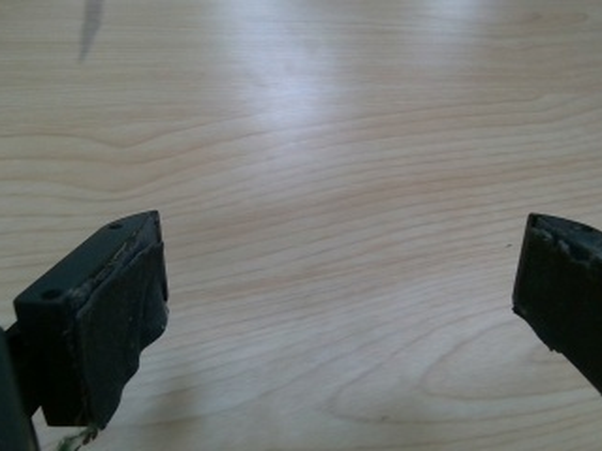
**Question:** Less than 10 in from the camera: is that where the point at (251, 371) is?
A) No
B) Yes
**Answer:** B

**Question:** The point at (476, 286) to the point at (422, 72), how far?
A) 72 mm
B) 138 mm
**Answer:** B

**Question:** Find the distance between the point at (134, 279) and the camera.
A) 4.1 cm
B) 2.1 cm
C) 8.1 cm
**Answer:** C

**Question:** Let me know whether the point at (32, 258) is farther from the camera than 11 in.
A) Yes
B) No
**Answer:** B

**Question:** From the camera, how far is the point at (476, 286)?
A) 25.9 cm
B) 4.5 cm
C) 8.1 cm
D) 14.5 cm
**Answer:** D

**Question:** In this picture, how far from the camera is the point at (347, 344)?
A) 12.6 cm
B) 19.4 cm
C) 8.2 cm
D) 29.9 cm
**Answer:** A

